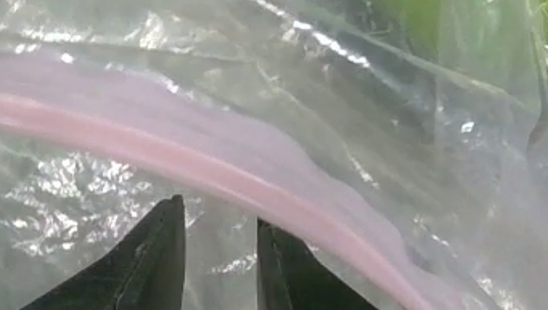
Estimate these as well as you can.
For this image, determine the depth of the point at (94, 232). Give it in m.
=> 0.193m.
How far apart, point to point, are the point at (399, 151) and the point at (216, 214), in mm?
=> 54mm.
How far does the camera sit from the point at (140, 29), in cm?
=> 19.0cm.
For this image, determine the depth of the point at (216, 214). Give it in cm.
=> 19.8cm.
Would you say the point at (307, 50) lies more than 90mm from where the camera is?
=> Yes.
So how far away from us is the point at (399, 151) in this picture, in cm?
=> 19.6cm.
